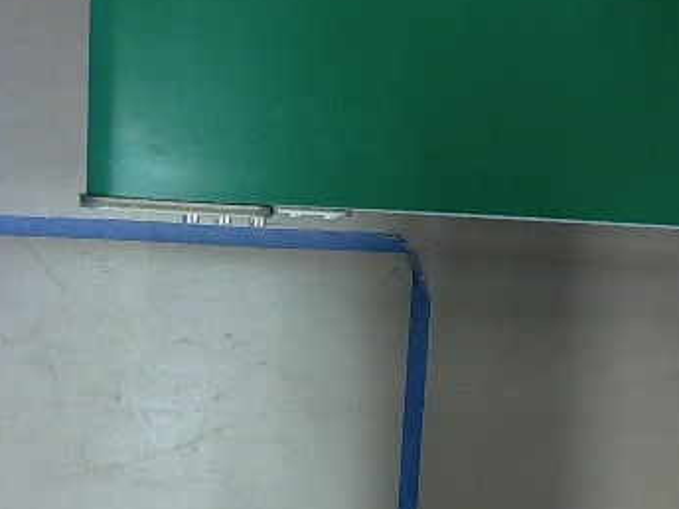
- Tell me the distance between the camera and pixel (226, 405).
- roughly 47.2 cm
- distance camera pixel (541, 367)
- roughly 46.6 cm
- Could you estimate how far pixel (123, 97) is from the camera?
- roughly 38.1 cm
- does pixel (541, 229) sit closer to the lens than pixel (377, 10) does
Yes or no?
- no
- From the camera, how far is pixel (24, 494)?
- roughly 48.0 cm
